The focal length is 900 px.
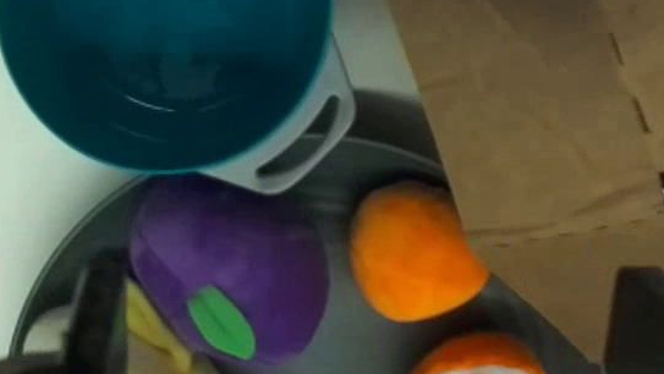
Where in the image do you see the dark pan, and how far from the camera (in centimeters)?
[363, 367], 40.4 centimeters

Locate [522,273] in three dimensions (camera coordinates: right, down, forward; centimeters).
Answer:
(6.0, 2.8, 30.2)

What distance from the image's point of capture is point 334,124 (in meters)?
0.308

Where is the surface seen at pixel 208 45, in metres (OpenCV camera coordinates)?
(-0.051, -0.058, 0.364)

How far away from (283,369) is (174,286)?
9.5 cm

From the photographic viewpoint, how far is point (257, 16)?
0.358m

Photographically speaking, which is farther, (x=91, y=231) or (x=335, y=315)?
(x=335, y=315)

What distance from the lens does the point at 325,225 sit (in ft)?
1.247

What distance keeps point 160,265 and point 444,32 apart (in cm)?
13.0

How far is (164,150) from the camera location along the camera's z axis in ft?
1.052

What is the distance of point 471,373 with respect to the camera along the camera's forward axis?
0.369 m

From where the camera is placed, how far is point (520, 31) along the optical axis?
276 mm

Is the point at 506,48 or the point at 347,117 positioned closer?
the point at 506,48

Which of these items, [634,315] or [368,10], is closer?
[634,315]

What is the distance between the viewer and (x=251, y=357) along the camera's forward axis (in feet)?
1.105

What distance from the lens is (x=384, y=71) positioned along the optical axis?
14.83 inches

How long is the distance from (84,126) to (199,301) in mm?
77

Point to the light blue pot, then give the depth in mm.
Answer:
[162,3], 357 mm

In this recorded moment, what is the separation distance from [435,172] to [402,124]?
2.9 cm
